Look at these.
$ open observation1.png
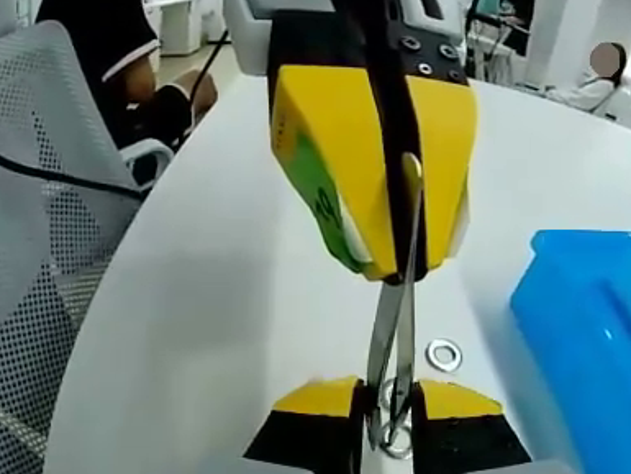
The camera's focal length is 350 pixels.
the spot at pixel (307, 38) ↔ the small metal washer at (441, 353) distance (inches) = 6.1
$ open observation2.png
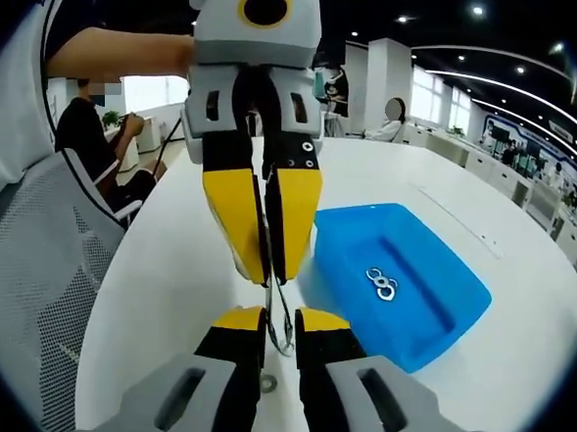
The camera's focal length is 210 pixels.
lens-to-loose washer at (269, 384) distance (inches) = 4.3
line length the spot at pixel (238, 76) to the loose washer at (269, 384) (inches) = 8.0
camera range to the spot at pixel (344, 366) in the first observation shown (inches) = 6.2
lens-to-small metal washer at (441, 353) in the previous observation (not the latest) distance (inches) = 6.4
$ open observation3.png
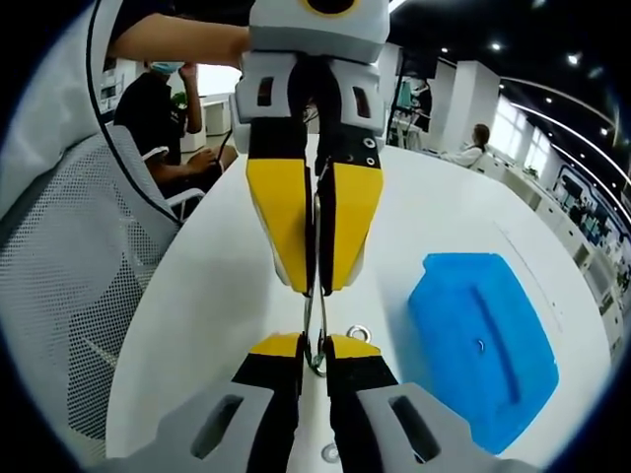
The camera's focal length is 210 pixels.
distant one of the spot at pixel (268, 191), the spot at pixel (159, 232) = spot at pixel (159, 232)
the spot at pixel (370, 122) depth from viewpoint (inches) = 3.3
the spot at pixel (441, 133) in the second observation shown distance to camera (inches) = 95.7
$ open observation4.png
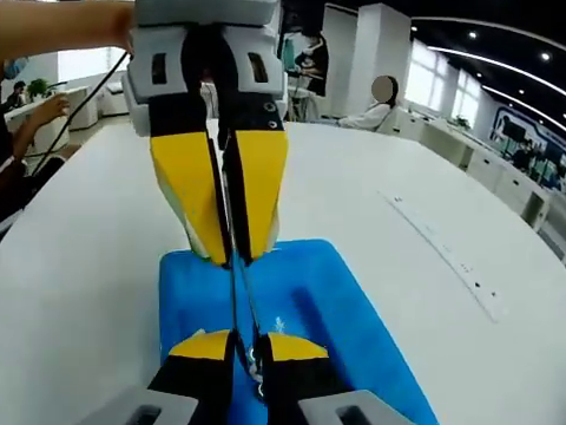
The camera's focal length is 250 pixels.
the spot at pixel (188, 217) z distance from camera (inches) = 3.0
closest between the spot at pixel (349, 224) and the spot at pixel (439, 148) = spot at pixel (349, 224)
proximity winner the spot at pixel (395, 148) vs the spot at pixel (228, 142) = spot at pixel (228, 142)
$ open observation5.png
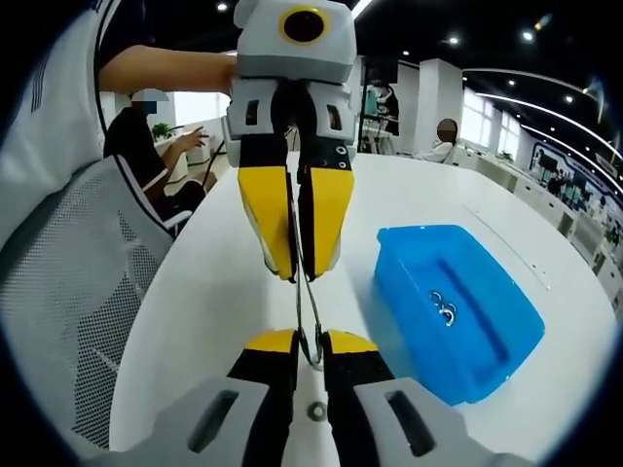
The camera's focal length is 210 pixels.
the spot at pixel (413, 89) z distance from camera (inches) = 124.5
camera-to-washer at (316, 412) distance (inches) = 4.0
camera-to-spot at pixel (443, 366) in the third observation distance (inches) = 4.3
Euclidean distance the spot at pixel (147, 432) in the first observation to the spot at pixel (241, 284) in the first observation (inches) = 3.9
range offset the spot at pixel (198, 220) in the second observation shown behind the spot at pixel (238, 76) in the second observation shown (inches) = 6.7
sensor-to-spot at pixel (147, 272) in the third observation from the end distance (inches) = 7.4
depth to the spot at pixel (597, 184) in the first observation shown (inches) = 13.4
